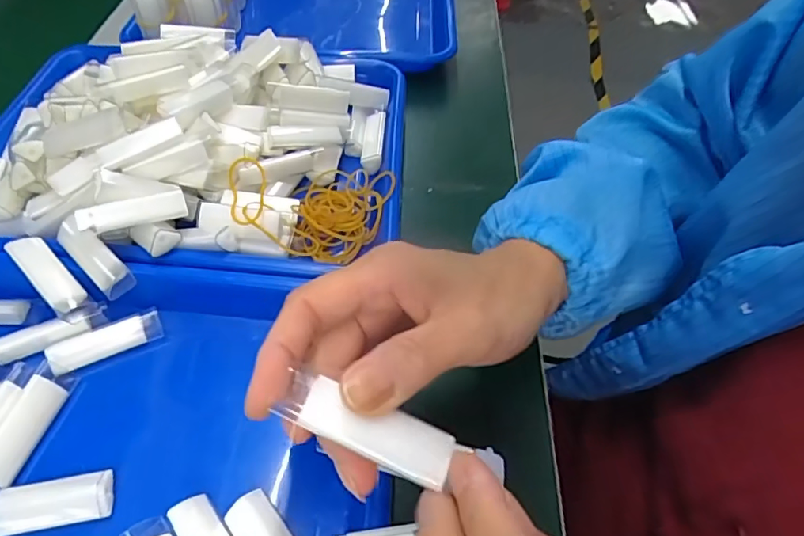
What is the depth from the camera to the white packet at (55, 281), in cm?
31.4
